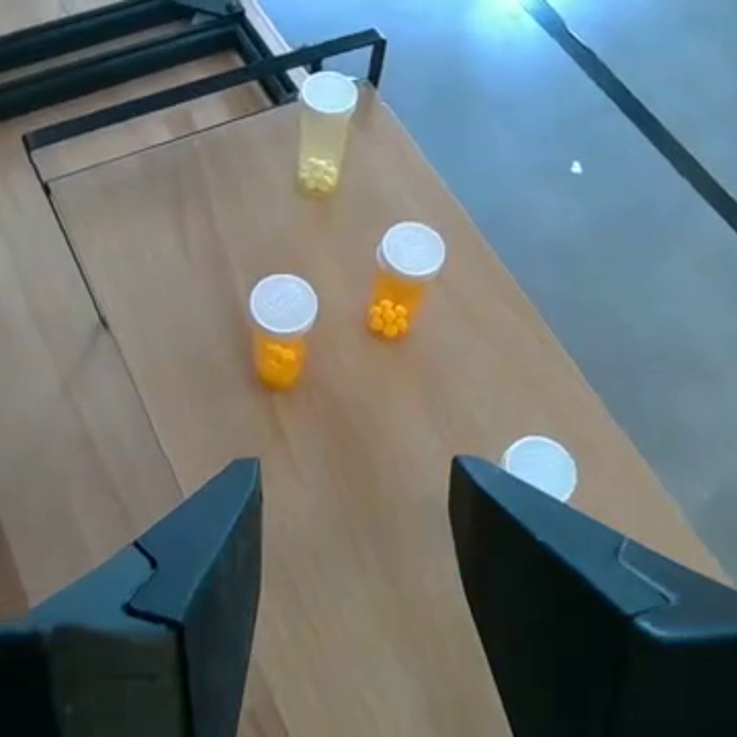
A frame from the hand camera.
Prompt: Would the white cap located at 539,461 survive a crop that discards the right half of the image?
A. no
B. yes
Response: A

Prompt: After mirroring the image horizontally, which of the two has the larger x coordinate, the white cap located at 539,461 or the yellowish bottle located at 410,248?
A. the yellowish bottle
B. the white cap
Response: A

